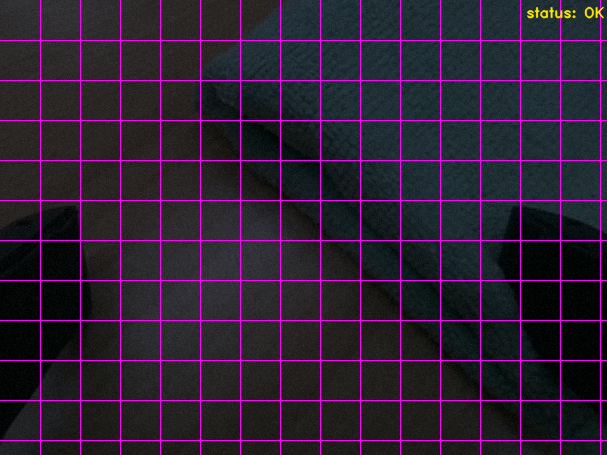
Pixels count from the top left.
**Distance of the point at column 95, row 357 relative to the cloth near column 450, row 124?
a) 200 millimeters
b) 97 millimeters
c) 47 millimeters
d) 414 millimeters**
b) 97 millimeters

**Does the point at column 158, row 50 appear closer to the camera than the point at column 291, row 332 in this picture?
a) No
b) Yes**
a) No

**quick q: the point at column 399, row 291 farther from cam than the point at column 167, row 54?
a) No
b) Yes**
a) No

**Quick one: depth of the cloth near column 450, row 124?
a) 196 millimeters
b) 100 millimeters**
b) 100 millimeters

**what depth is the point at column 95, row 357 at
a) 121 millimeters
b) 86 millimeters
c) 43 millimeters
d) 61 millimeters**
b) 86 millimeters

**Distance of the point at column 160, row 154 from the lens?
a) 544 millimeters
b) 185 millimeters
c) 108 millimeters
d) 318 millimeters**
c) 108 millimeters

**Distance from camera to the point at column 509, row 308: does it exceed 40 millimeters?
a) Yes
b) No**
a) Yes

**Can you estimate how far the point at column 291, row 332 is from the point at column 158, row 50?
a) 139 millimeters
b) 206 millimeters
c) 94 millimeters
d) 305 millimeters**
c) 94 millimeters

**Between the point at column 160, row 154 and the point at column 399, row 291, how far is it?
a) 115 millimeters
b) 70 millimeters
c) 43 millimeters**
b) 70 millimeters

